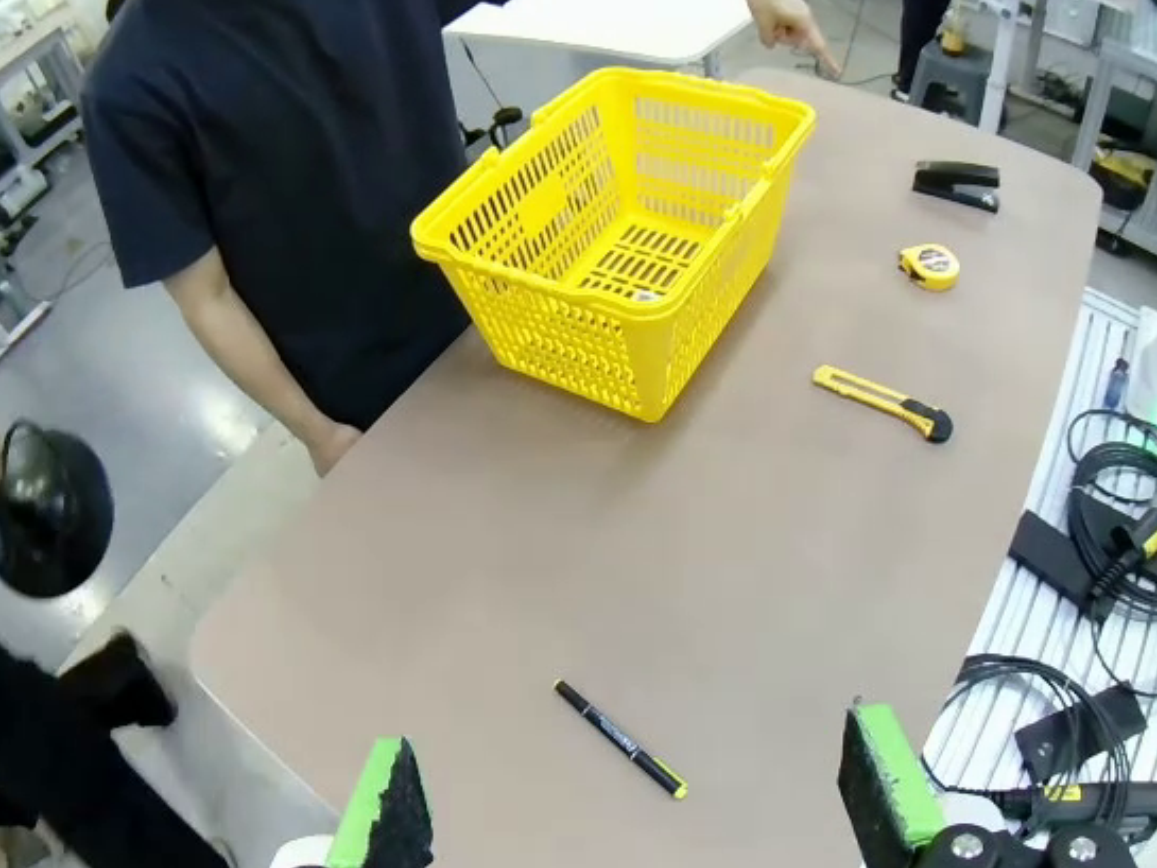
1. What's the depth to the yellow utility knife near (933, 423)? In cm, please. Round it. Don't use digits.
Sixty-seven centimetres.
